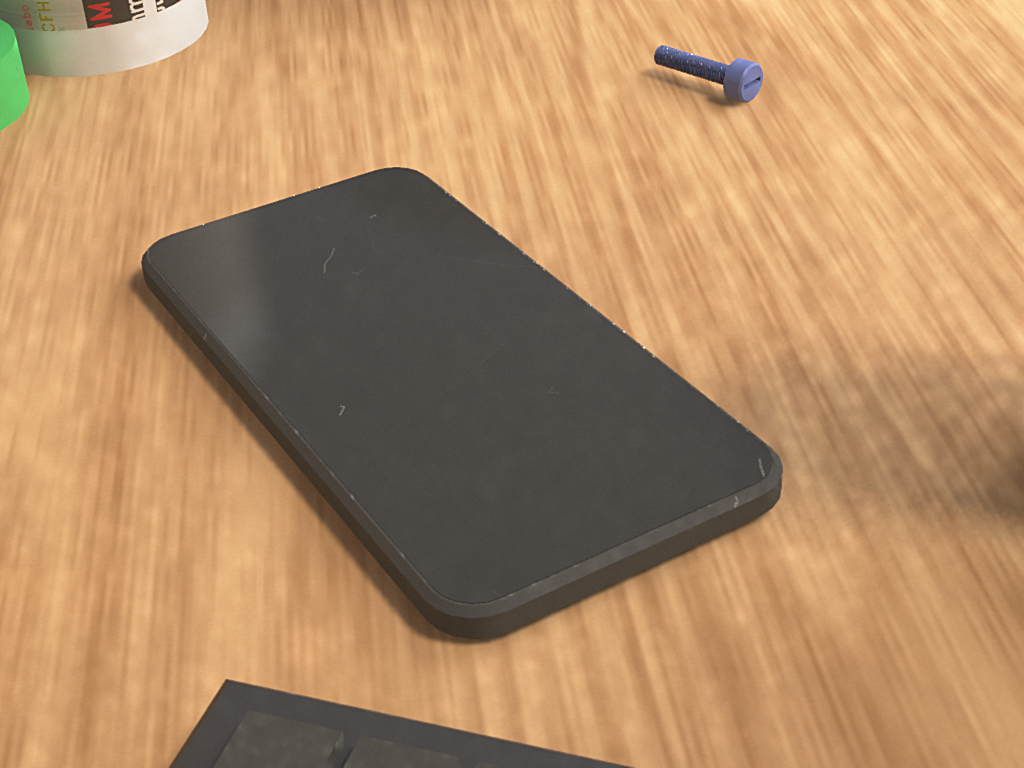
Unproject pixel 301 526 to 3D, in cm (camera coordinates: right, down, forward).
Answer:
(-4.1, 2.8, 31.6)

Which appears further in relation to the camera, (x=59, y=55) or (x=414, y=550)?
(x=59, y=55)

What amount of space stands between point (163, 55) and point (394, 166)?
110 millimetres

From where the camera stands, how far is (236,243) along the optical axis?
0.39 meters

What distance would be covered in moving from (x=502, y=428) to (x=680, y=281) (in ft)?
0.26

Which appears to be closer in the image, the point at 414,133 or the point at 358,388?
the point at 358,388

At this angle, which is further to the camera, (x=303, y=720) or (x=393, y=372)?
(x=393, y=372)

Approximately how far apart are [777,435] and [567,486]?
5.0 centimetres

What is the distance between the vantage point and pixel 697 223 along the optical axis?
0.41 meters

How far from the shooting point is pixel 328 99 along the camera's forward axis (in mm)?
474

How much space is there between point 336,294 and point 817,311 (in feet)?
0.36

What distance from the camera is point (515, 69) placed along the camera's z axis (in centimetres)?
48.5

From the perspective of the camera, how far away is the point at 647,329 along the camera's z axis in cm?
36.7

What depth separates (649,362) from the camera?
341mm

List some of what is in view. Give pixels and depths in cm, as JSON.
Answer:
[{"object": "phone", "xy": [457, 399], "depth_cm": 33.4}]

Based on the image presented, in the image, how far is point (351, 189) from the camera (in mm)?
411

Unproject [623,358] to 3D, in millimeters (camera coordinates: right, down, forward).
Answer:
(24, -5, 343)

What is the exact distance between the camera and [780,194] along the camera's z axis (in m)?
0.41
